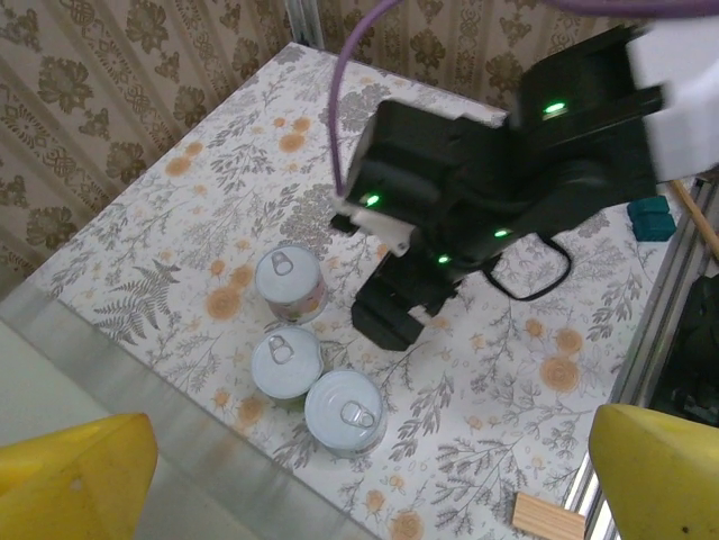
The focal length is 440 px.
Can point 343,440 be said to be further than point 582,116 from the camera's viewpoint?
Yes

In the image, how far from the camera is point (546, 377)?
467 millimetres

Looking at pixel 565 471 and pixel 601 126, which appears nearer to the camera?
pixel 601 126

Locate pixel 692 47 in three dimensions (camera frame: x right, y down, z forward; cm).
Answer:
(14.1, -9.6, 18.6)

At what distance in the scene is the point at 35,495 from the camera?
6.2cm

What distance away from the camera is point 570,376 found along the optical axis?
18.32 inches

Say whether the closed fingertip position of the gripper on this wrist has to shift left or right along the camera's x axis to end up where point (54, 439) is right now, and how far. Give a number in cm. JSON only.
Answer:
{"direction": "left", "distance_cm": 5.7}

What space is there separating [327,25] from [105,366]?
69.7cm

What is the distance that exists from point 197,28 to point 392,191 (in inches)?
23.13

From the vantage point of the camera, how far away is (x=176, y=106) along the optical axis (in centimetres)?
69.8

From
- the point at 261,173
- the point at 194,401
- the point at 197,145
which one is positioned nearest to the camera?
the point at 194,401

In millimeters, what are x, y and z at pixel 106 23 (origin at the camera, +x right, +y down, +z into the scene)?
(-332, -319, 559)

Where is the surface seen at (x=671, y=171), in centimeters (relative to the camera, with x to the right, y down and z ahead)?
(14.9, -4.8, 21.0)

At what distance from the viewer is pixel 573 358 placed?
47.4 centimetres

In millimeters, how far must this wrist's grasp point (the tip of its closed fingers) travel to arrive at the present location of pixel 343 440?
328

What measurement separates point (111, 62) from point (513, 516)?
0.719 meters

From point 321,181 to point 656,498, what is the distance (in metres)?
0.597

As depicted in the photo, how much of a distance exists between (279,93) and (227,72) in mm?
99

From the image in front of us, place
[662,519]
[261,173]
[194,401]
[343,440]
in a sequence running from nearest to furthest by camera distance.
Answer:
[662,519]
[343,440]
[194,401]
[261,173]

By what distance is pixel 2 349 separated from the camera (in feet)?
0.478

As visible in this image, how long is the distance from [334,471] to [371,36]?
71.4 centimetres

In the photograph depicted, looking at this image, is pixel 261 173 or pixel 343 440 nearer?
pixel 343 440

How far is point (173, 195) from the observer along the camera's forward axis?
0.651 m

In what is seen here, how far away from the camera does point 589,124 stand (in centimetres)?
20.0

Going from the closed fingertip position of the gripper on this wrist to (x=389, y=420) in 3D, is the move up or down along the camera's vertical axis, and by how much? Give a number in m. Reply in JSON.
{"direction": "down", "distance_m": 0.123}

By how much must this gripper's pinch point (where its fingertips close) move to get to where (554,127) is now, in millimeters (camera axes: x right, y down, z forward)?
(91, -104, 118)

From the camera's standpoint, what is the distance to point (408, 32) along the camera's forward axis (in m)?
0.731
